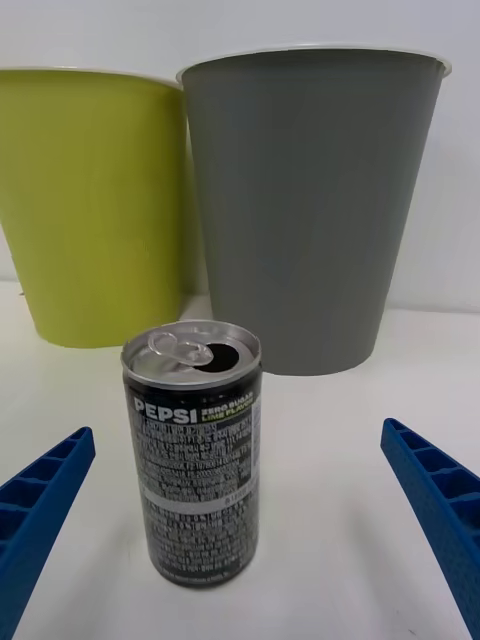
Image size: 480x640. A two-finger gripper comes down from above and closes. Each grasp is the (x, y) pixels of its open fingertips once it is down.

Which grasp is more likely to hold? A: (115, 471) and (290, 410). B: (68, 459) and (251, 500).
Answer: A

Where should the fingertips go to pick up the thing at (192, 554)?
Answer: [[100, 422], [284, 407]]

